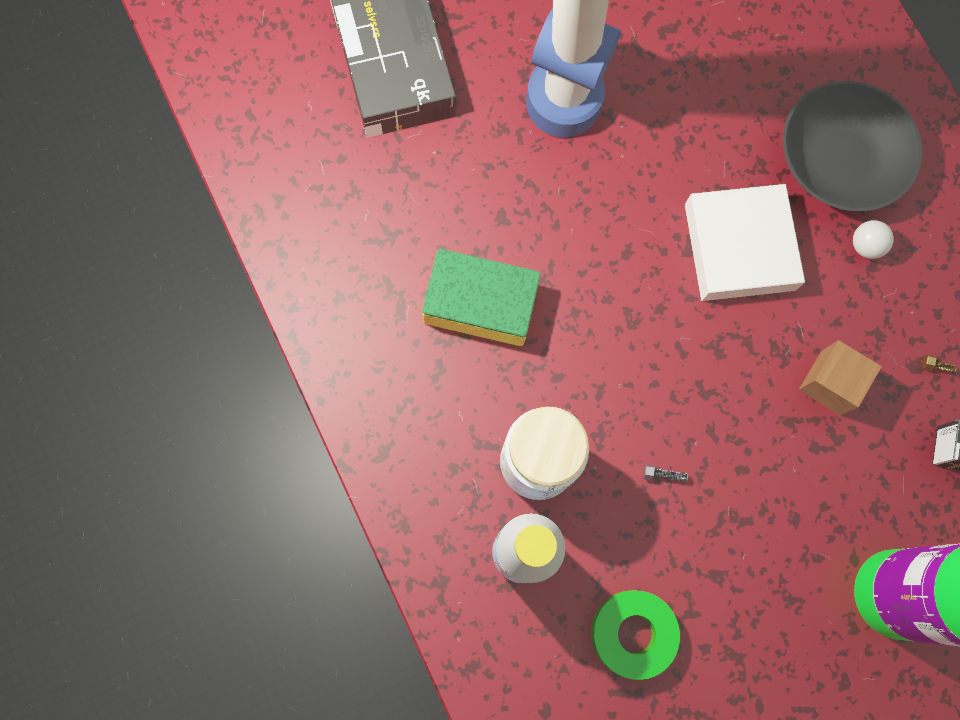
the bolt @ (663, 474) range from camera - 89 centimeters
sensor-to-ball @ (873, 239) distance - 92 centimeters
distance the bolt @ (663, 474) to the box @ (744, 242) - 22 centimeters
